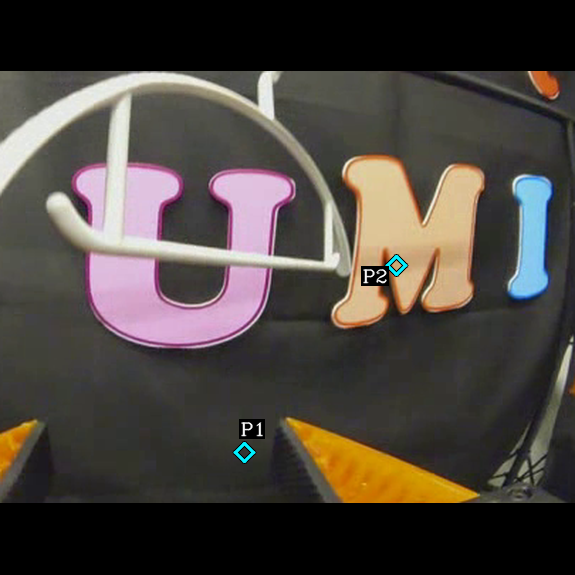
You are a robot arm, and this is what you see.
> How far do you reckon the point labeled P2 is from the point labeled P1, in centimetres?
42.3 cm.
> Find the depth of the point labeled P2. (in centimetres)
74.8 cm.
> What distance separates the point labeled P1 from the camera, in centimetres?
70.5 cm.
